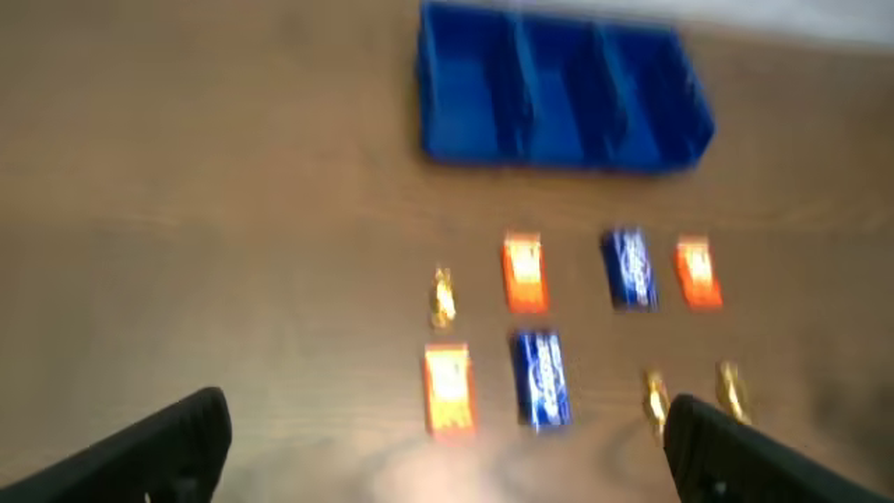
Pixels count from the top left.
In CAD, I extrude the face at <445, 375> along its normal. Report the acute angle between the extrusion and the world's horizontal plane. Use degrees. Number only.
90
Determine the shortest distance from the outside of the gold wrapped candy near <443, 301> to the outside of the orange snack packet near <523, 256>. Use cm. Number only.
5
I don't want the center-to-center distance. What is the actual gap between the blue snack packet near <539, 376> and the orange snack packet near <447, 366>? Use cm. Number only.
4
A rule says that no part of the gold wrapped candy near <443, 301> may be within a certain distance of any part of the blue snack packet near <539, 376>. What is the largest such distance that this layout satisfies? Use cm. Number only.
5
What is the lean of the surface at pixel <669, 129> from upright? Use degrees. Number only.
0
